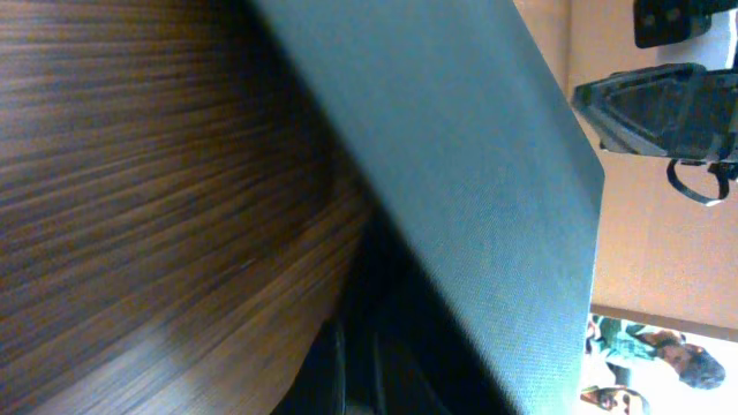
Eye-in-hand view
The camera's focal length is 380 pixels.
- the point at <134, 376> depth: 83 mm
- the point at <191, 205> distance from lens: 92 mm
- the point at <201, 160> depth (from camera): 93 mm
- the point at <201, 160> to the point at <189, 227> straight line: 17 mm
